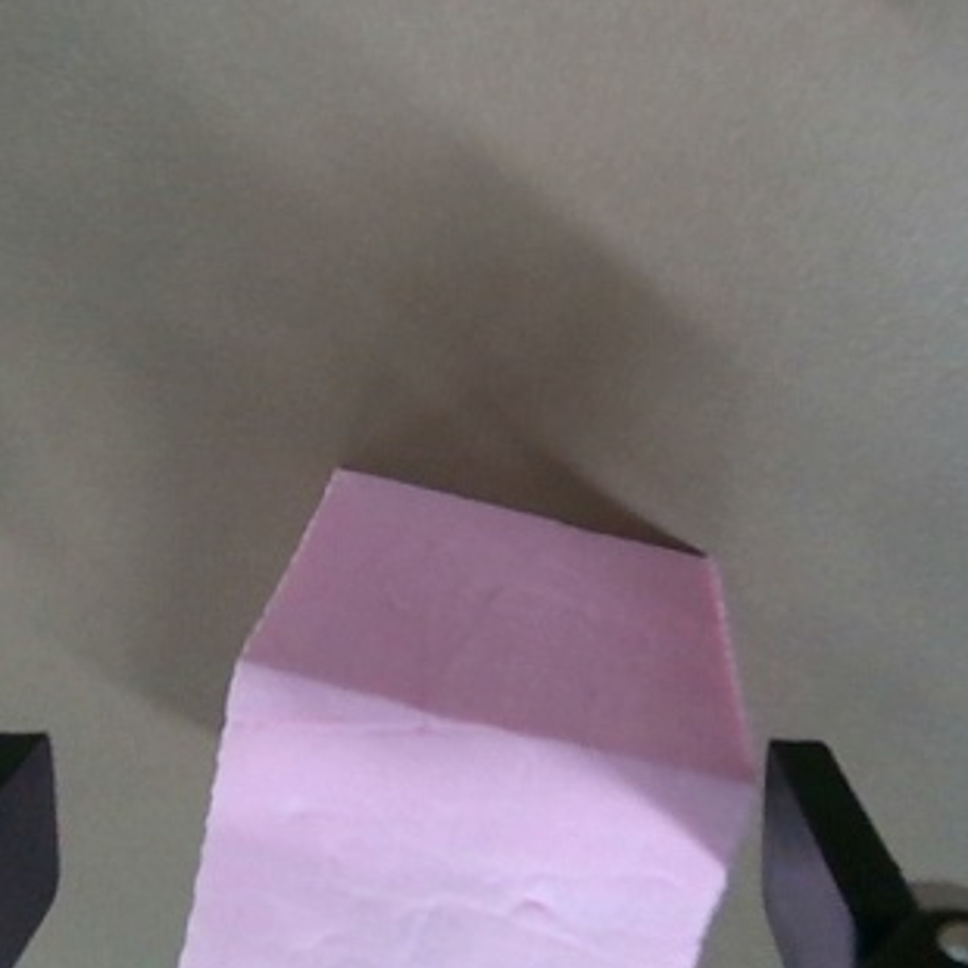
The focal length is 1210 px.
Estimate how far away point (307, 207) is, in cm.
18.4
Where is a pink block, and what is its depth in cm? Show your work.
Pixel: (485, 791)
Edges: (224, 749), (726, 864)
Size in the image = √((726 - 224)² + (864 - 749)²) = 515 px
Real size ≈ 5.9 cm
Depth = focal length · real size / size in the image = 1210 · 5.9 / 515 = 13.9 cm
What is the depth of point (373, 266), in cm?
18.6
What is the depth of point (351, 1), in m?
0.174
